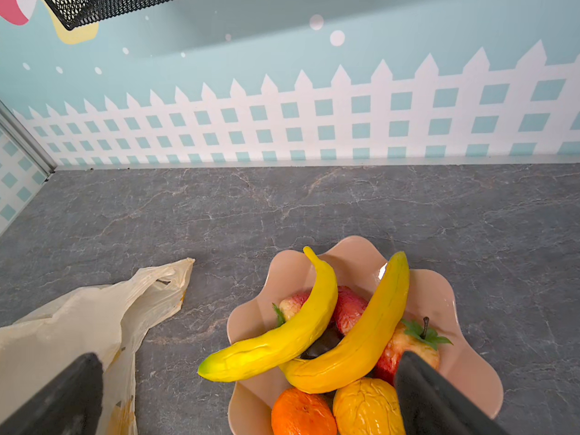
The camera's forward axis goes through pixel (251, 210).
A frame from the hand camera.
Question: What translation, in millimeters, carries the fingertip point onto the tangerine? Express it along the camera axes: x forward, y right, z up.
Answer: (184, 47, -138)

